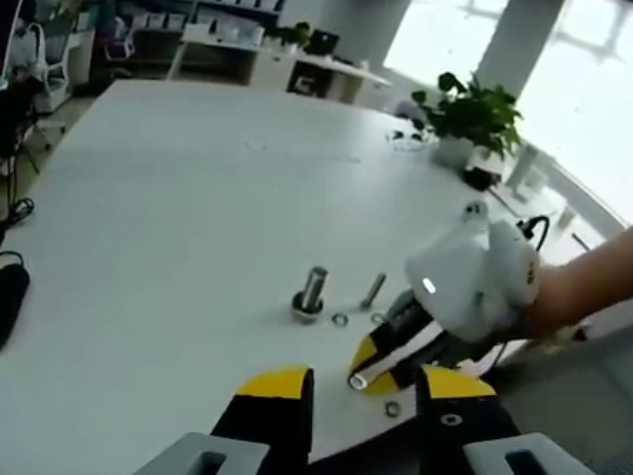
camera to point (130,208) distance pls
A) 38.8 centimeters
B) 22.0 centimeters
A
Please report the distance between the lens and point (180,427).
A) 12.6 centimeters
B) 20.3 centimeters
B
Find out if point (292,190) is farther than 100 centimeters from the camera
A) No
B) Yes
A
Guess how far point (394,295) is from the lens.
A) 40.3 centimeters
B) 73.4 centimeters
A
Along the viewing direction, how far away is point (522,191)?
A) 54.5 centimeters
B) 232.9 centimeters
C) 26.4 centimeters
D) 112.7 centimeters
D
How long would a straight line from point (522,191) to point (512,196) be?
A) 67.6 centimeters
B) 36.5 centimeters
C) 19.7 centimeters
D) 10.7 centimeters
C
